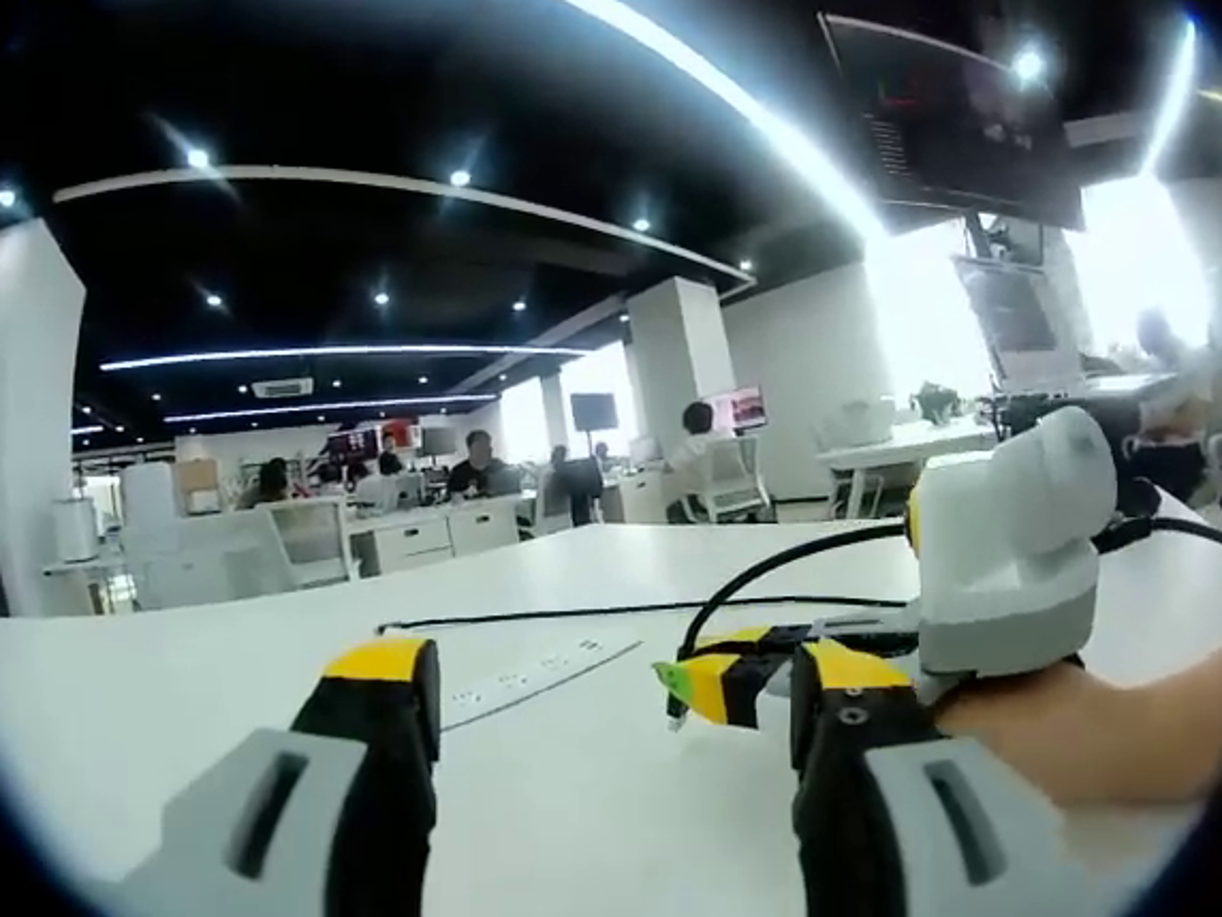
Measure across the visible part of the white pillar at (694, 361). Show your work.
True size: about 98.3 cm
Endpoints: (638, 370), (729, 356)
Apparent size = sqrt((729 - 638)^2 + (370 - 356)^2) = 92 px
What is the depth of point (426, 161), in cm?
232.4
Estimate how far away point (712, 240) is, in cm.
405.8
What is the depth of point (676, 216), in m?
3.578
